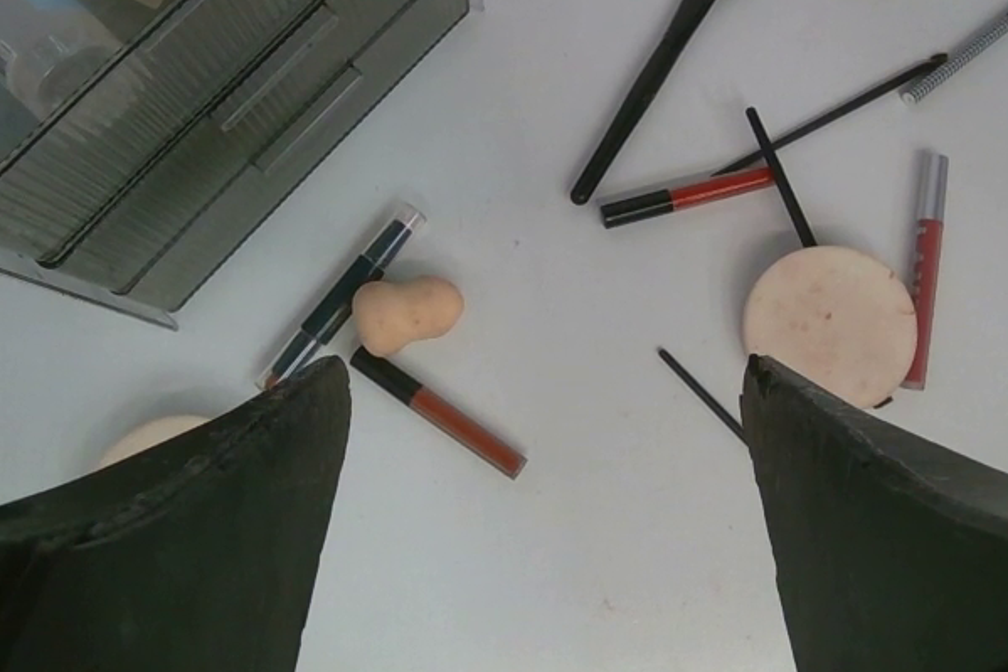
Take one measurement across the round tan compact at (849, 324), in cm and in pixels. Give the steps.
Physical span ≈ 8.6 cm
Edge pixels: (758, 281), (913, 354)
Apparent span = √((913 − 758)² + (354 − 281)²) = 171 px
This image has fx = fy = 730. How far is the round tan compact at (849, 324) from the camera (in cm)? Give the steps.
Depth = focal length × physical span ÷ apparent span = 730 × 8.6 ÷ 171 = 36.7 cm
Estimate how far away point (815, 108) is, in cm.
41.9
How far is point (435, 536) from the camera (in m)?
0.363
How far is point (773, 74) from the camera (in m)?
0.423
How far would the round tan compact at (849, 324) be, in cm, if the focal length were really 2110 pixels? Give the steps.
Depth = focal length × physical span ÷ apparent span = 2110 × 8.6 ÷ 171 = 106.1 cm
